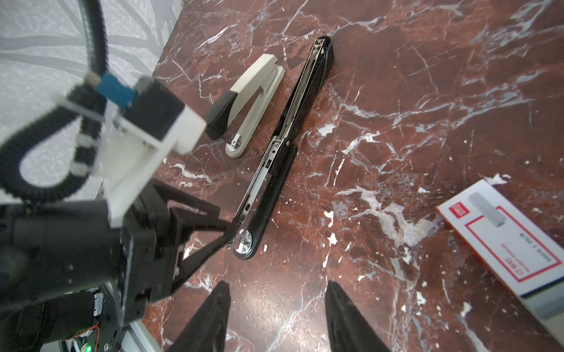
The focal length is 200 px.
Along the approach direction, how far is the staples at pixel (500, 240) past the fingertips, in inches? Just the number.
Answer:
2
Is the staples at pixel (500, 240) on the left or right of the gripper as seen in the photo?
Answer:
right
